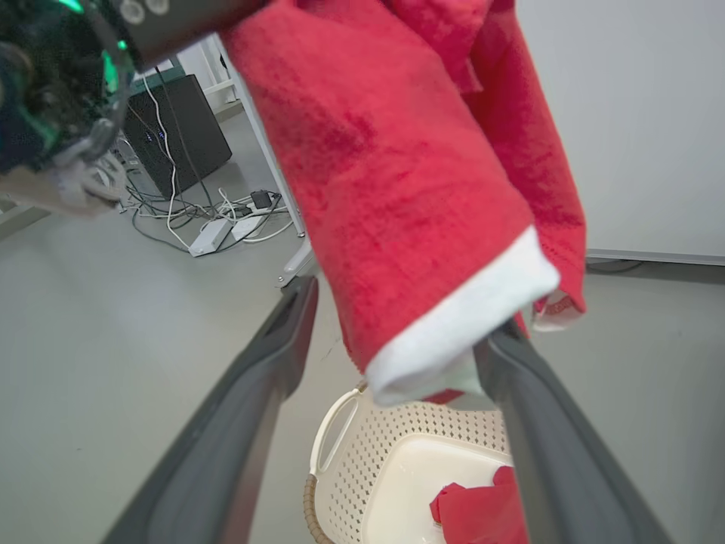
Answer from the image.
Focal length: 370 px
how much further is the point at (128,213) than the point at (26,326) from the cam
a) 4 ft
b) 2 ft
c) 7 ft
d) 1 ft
b) 2 ft
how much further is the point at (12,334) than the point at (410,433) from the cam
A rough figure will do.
2 ft
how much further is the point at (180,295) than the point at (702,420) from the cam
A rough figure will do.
2 ft
